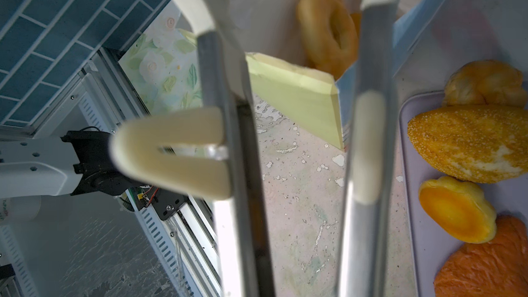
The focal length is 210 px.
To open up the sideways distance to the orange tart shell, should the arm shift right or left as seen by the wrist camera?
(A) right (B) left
B
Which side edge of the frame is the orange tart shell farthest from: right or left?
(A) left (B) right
A
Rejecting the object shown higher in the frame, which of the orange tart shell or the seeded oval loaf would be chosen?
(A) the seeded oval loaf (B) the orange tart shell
B
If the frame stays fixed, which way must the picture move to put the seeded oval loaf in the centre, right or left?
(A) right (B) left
B
